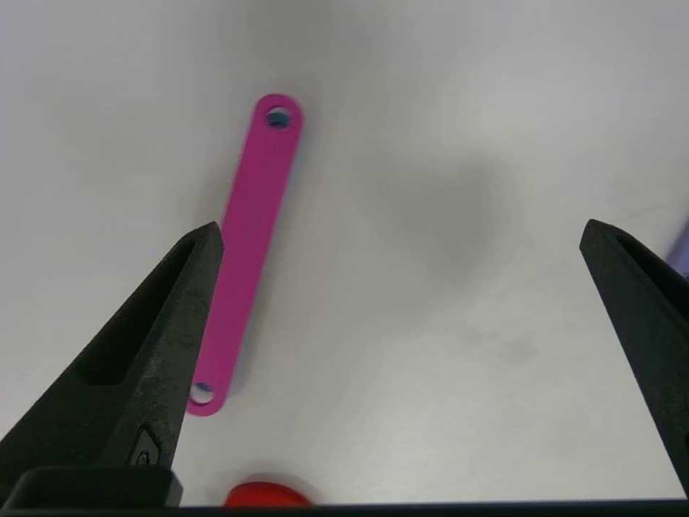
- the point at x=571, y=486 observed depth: 20.6cm
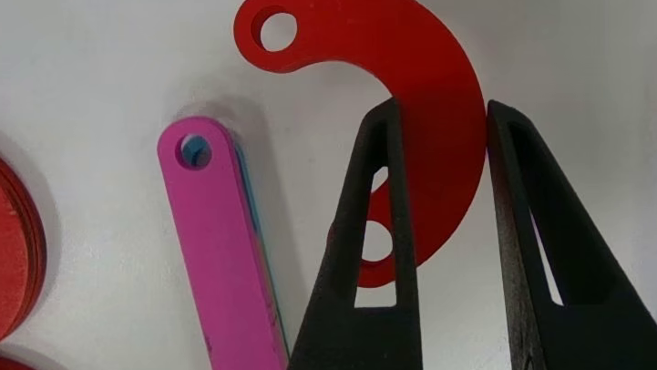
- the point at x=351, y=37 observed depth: 12.4cm
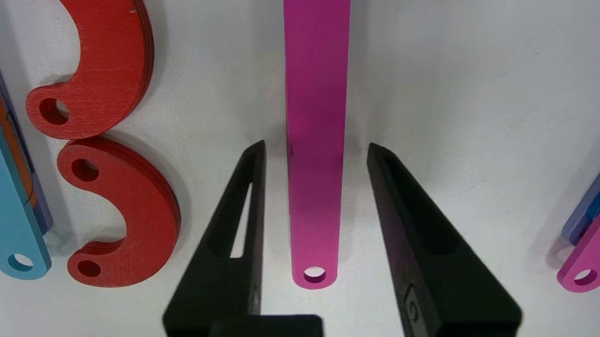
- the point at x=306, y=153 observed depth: 11.2cm
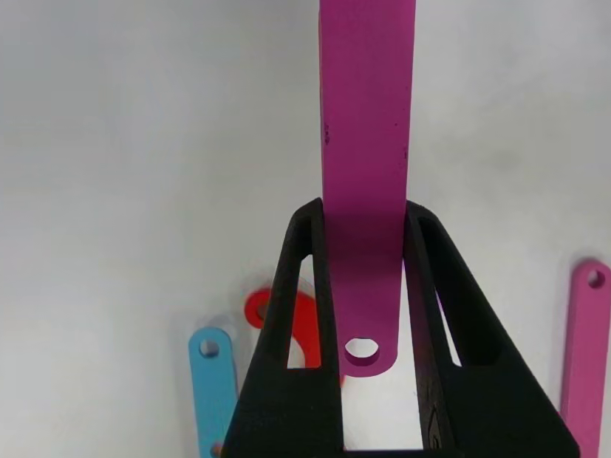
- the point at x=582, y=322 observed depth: 22.5cm
